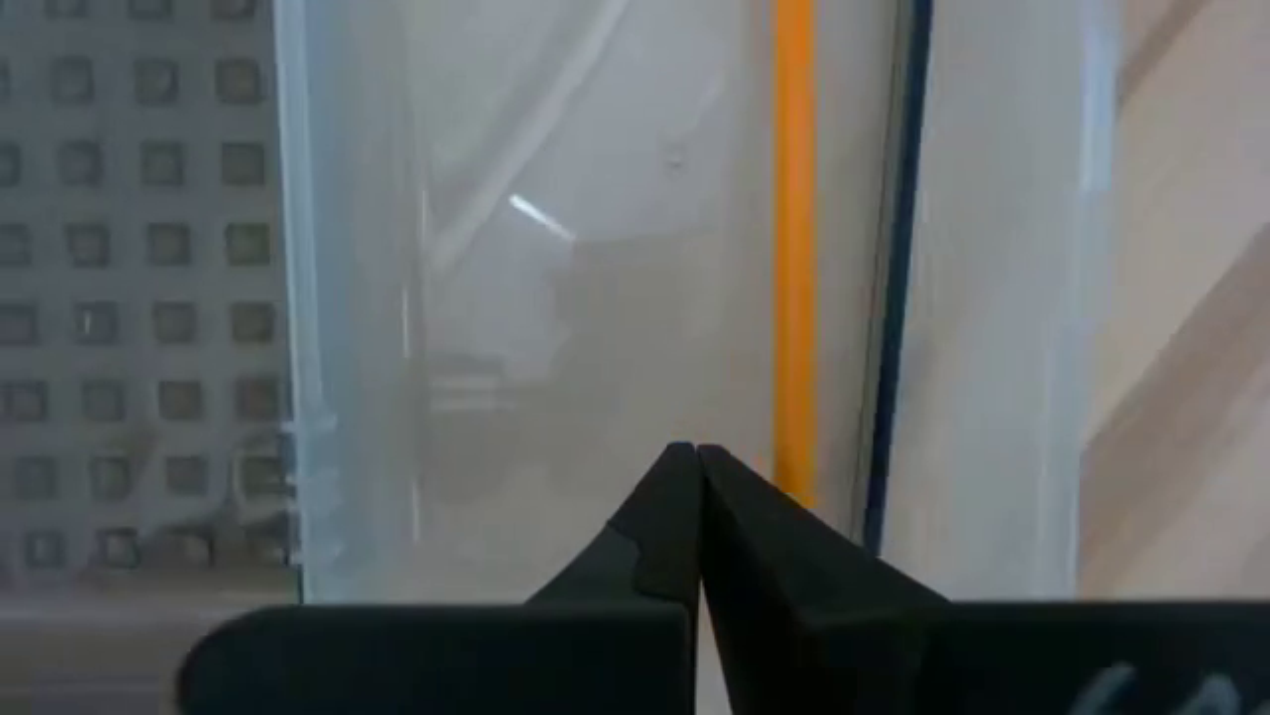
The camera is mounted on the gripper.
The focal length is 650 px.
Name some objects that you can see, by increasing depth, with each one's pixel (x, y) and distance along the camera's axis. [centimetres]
- orange stick: [794, 78], 13.4 cm
- clear plastic container: [530, 245], 13.7 cm
- gray perforated plastic basket: [145, 378], 13.9 cm
- clear plastic container: [1013, 255], 14.1 cm

